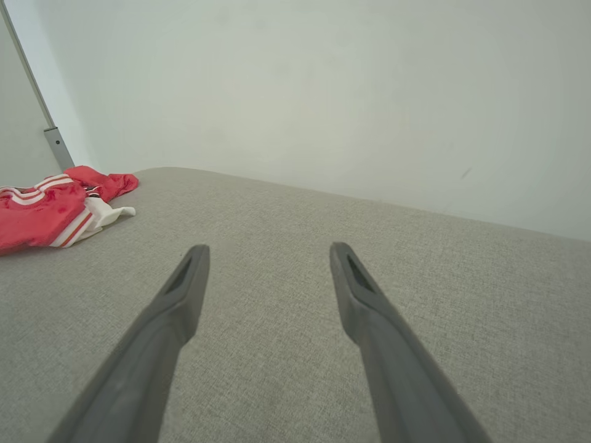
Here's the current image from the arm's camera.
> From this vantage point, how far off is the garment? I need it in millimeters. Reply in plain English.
It's roughly 340 millimeters from the lens.
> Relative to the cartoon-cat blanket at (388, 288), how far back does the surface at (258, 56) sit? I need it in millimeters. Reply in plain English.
There isn't a cartoon-cat blanket in this view.
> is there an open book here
Nope.
